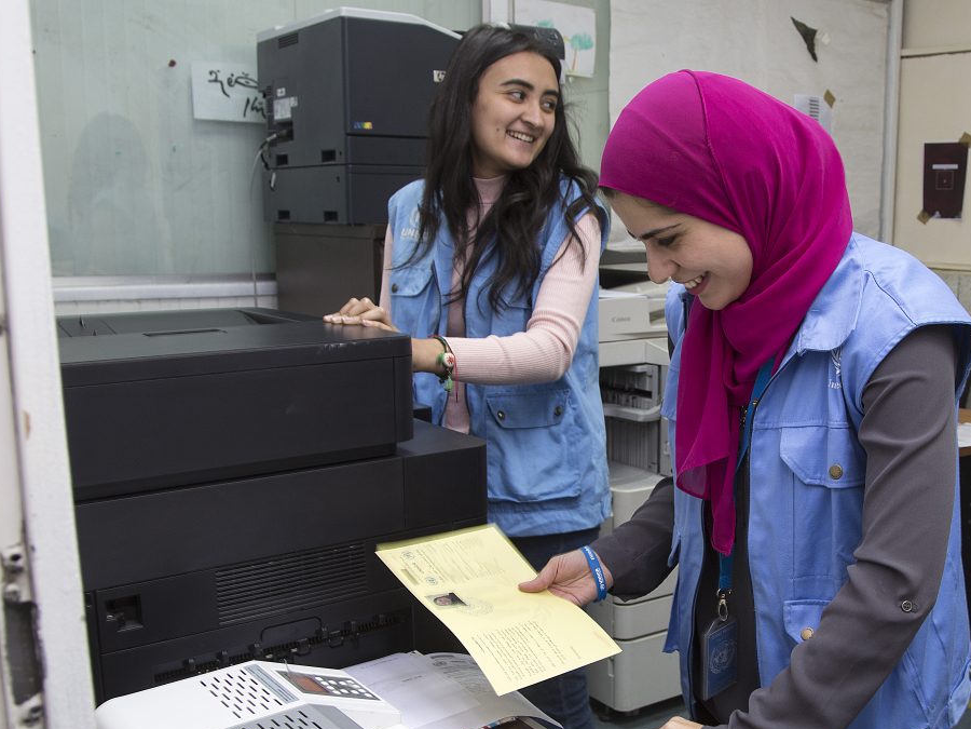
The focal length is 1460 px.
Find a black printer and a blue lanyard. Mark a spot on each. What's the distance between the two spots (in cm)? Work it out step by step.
Black printer: at (247, 488), depth: about 168.3 cm
Blue lanyard: at (741, 456), depth: about 170.2 cm
Gap across the image: about 57.3 cm
Depth gap = 170.2 - 168.3 = 1.9 cm
Total distance = sqrt(gap across the image^2 + depth gap^2) = sqrt(57.3^2 + 1.9^2) = 57.3 cm
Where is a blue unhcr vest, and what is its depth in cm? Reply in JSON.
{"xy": [831, 515], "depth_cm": 163.7}
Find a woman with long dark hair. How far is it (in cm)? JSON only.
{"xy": [509, 304], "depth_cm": 234.3}
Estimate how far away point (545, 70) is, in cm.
237.1
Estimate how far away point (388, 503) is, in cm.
179.7
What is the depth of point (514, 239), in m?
2.331
